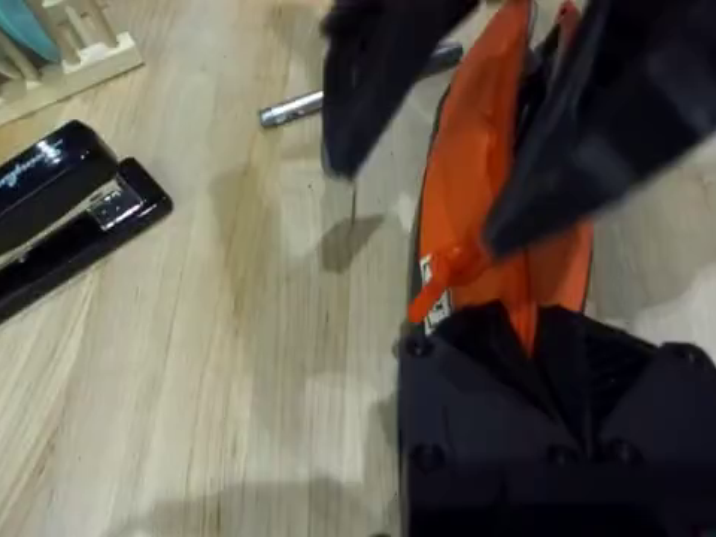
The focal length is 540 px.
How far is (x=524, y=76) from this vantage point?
0.690 ft

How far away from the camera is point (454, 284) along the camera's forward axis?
20.8 cm

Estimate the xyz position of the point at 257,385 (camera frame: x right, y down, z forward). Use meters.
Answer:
(-0.050, 0.058, 0.273)

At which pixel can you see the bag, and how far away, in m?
[467, 167], 0.214 m

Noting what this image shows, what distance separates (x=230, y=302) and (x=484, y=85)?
0.550 feet

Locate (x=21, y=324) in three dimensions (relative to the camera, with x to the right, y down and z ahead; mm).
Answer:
(-174, 29, 291)

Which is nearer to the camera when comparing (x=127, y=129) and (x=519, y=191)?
(x=519, y=191)

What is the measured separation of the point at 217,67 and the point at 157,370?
0.674 ft

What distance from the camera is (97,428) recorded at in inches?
10.47

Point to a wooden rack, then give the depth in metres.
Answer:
[44,73], 0.346 metres

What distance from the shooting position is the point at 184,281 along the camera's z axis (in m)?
0.30

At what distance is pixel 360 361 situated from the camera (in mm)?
276

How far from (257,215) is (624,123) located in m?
0.23

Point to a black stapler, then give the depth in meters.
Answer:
(18, 224), 0.263 meters

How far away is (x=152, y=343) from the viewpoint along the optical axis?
284 millimetres

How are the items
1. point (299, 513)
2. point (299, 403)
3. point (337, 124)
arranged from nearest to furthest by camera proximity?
point (337, 124), point (299, 513), point (299, 403)

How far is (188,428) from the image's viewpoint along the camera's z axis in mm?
265

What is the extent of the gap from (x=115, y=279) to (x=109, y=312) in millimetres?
19

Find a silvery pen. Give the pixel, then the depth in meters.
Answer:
[294,108], 0.340 meters

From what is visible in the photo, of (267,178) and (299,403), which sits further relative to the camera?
(267,178)

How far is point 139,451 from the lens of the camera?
26.1 centimetres
